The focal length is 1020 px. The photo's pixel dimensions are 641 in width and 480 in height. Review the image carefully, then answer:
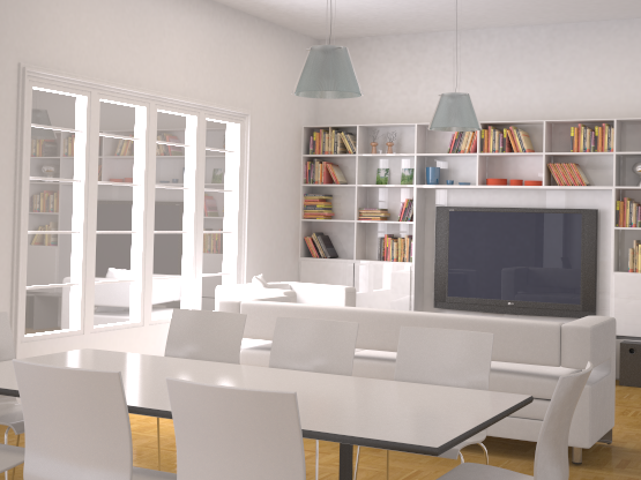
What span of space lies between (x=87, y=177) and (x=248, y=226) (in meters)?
2.61

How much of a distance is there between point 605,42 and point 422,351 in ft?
20.4

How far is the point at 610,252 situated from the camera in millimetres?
10208

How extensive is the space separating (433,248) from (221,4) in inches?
135

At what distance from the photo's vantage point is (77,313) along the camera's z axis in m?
8.01

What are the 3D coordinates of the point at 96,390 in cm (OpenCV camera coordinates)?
(-76, 51, 345)

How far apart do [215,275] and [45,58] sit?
309 centimetres

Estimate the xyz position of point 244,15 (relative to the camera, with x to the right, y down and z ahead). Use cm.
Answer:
(-76, -225, 1012)

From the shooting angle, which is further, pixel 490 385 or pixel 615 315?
pixel 615 315

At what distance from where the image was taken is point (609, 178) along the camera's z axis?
10199 mm

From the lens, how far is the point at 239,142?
10.1 metres

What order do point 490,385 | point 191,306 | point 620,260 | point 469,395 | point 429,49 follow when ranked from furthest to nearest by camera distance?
point 429,49 → point 620,260 → point 191,306 → point 490,385 → point 469,395

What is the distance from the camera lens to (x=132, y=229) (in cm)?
865

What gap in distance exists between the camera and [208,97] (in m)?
9.57

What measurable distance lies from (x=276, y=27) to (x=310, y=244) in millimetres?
2410

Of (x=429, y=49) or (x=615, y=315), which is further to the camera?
(x=429, y=49)

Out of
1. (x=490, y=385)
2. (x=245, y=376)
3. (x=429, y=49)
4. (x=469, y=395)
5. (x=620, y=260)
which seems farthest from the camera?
(x=429, y=49)

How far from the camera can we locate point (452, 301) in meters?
10.8

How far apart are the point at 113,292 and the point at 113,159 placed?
3.61ft

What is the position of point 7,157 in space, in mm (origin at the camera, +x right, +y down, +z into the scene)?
(-2235, -588, 7189)

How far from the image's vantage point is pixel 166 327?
9084 millimetres

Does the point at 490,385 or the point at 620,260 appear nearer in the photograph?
the point at 490,385

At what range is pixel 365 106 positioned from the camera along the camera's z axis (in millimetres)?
11415
